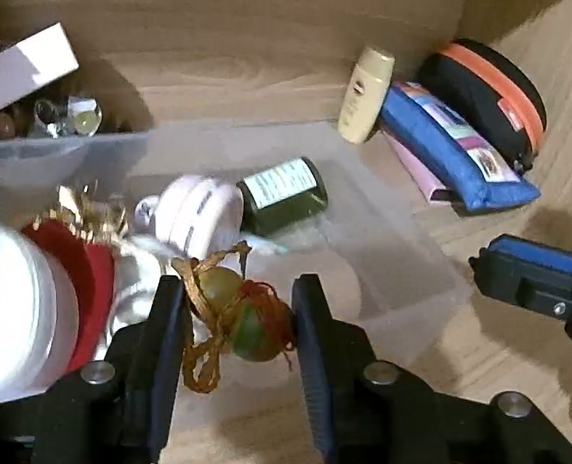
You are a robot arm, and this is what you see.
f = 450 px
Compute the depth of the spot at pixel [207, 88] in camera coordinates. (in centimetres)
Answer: 38.9cm.
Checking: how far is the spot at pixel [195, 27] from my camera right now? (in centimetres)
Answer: 34.2cm.
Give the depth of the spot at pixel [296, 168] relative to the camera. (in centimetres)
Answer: 29.4cm.
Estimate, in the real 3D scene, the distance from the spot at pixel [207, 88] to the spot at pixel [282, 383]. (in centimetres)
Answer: 28.2cm.
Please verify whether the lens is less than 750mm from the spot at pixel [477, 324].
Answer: Yes.
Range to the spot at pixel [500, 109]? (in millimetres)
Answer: 382mm.
